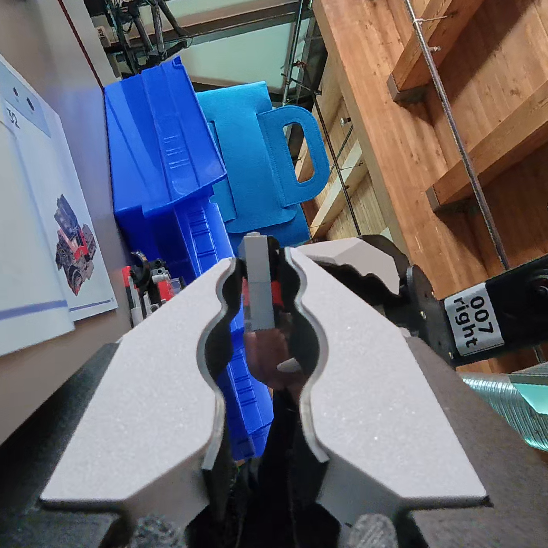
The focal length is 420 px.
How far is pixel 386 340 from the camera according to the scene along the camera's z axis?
9.4cm

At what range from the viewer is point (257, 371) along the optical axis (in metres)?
0.273

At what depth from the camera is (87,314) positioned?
20.8cm

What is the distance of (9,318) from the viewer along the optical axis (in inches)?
2.36

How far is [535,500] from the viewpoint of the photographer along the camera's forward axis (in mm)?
62

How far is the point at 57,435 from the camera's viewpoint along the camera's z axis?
0.071 meters

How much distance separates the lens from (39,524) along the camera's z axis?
5.7cm

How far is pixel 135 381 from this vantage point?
82 mm

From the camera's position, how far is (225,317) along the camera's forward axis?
102 mm
